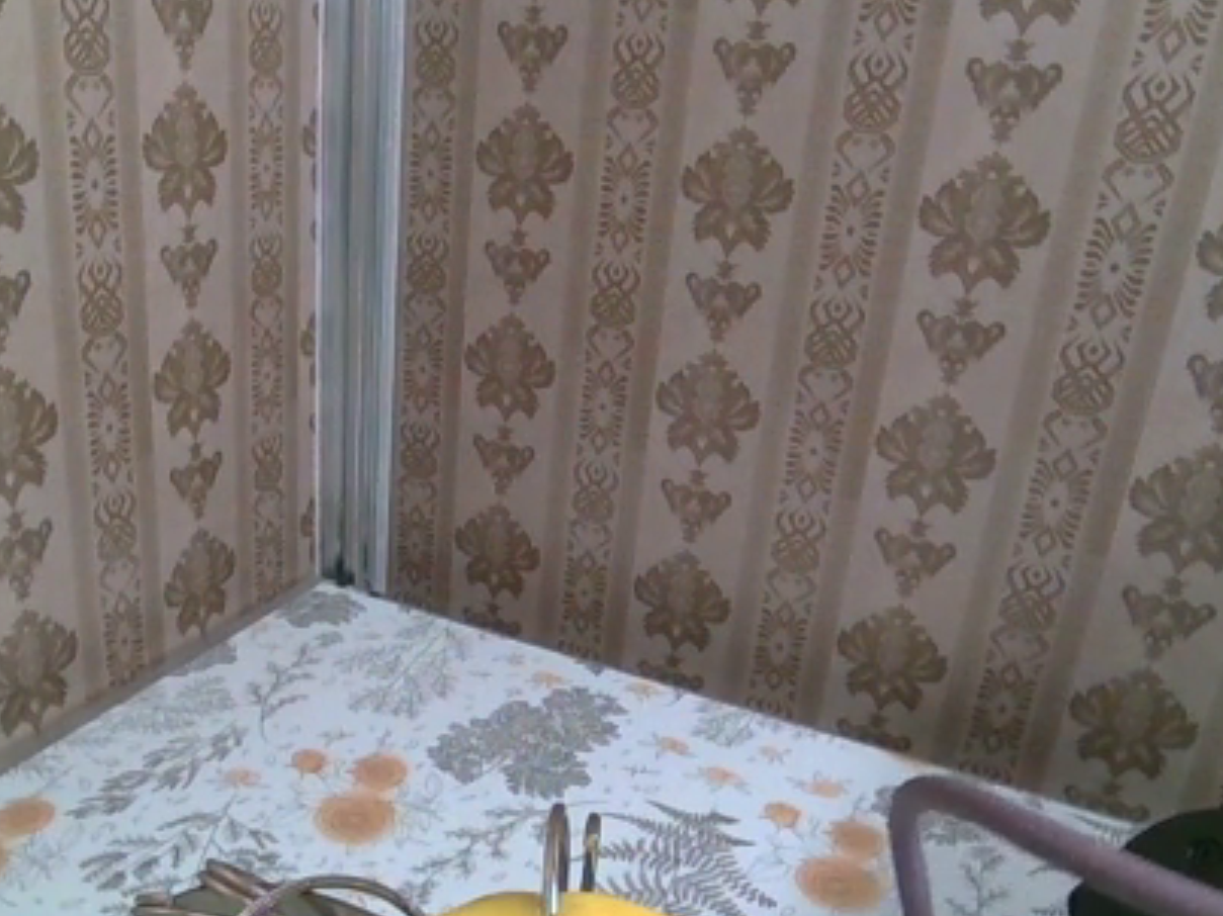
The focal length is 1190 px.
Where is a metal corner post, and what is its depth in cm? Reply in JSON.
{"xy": [350, 259], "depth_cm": 80.9}
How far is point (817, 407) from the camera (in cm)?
71.8
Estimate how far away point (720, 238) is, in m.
0.714
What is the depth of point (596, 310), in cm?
76.4
